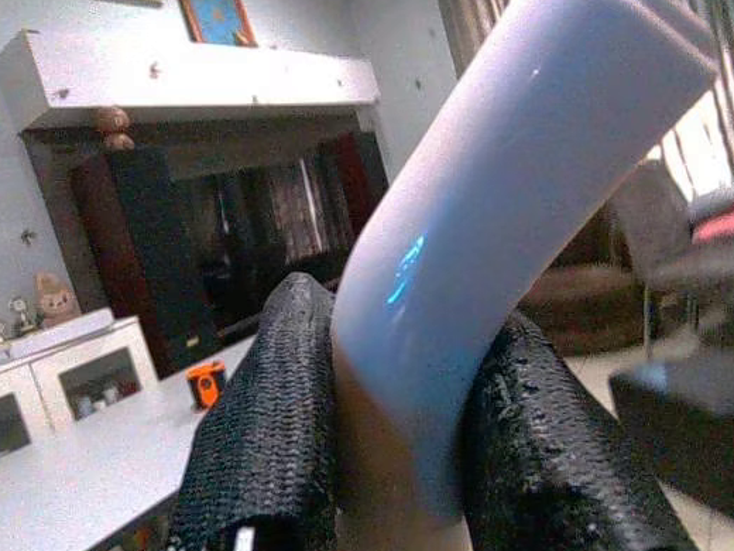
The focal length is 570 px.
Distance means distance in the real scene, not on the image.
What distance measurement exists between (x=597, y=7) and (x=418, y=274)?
0.036 m

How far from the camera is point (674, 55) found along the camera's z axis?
0.066 meters

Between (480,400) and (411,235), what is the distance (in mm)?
22

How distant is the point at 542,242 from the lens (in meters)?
0.071

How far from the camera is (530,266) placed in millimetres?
72

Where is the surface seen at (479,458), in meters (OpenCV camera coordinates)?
(0.013, 0.021, 0.068)

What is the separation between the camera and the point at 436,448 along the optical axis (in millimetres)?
74

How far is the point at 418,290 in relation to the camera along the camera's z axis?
7.0 centimetres

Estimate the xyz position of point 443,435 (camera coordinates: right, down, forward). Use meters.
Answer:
(0.010, 0.020, 0.073)

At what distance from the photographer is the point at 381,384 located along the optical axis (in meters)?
0.072

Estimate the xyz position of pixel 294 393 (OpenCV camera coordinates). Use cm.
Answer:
(-0.8, 1.3, 6.5)

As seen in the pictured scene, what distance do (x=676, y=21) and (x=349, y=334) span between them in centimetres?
5.4

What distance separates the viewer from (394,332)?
0.071 meters

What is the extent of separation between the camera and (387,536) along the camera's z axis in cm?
7.9

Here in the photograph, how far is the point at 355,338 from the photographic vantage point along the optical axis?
0.241 ft
